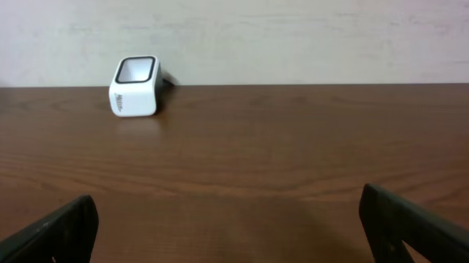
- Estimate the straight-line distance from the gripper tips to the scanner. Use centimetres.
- 42.4 cm.
